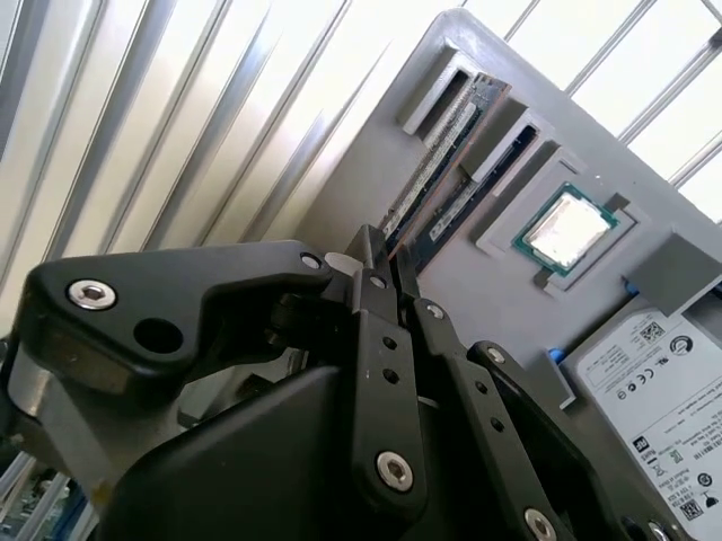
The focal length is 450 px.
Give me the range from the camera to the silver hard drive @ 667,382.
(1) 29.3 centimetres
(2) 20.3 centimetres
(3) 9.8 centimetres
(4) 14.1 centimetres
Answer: (2)
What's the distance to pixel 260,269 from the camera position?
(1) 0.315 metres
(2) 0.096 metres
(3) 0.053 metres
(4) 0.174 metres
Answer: (2)
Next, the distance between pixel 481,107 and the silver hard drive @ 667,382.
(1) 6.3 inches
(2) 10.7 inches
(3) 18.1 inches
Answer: (1)
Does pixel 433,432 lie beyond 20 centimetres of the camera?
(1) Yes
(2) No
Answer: (2)
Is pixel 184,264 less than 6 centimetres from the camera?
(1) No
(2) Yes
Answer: (1)
